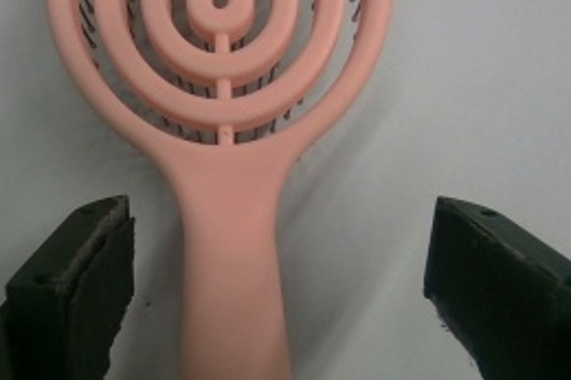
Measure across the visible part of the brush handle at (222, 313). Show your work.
Real size: about 1.7 cm
Edges: (184, 314), (283, 313)
Size in the image = sqrt((283 - 184)^2 + (314 - 313)^2) = 99 px
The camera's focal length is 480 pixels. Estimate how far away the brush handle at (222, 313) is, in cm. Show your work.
Depth = focal length * real size / size in the image = 480 * 1.7 / 99 = 8.2 cm
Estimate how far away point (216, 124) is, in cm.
9.2
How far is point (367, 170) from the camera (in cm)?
13.6
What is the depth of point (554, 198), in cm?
14.0
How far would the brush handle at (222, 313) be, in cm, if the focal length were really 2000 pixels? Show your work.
Depth = focal length * real size / size in the image = 2000 * 1.7 / 99 = 34.3 cm
